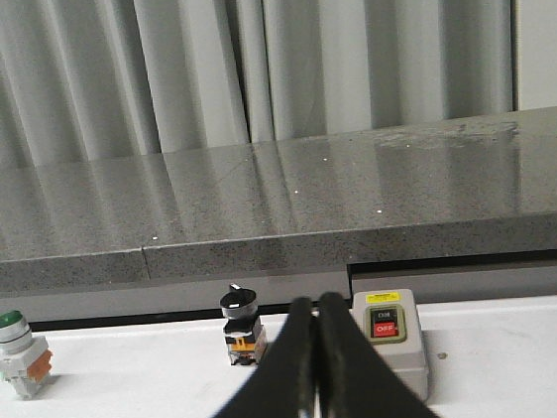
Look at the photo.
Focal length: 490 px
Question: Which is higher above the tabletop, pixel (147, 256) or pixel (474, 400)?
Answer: pixel (147, 256)

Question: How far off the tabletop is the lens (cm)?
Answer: 28.0cm

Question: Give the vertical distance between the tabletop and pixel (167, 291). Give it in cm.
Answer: 3.6cm

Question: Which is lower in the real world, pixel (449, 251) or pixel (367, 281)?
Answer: pixel (367, 281)

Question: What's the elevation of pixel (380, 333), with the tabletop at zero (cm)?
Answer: 5.1cm

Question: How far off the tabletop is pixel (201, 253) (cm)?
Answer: 8.2cm

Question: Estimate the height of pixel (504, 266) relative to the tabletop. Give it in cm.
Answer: 3.5cm

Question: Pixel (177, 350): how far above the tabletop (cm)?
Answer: 0.0cm

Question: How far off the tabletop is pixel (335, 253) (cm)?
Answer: 6.8cm

